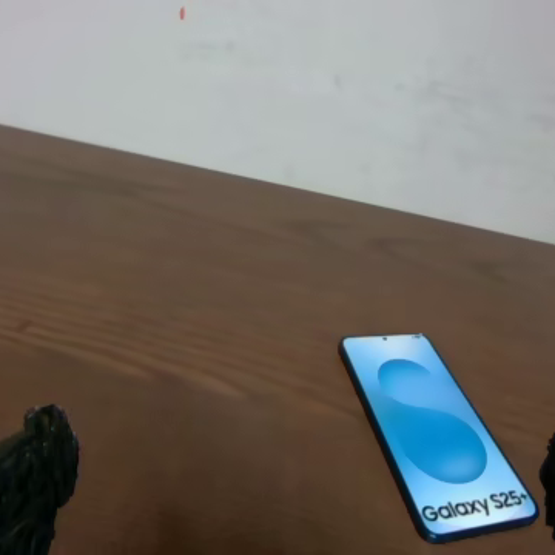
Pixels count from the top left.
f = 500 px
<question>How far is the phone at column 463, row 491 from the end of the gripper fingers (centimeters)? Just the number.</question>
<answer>22.0</answer>
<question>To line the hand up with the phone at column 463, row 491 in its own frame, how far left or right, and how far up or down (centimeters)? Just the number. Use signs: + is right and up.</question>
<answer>8.6, -15.8</answer>
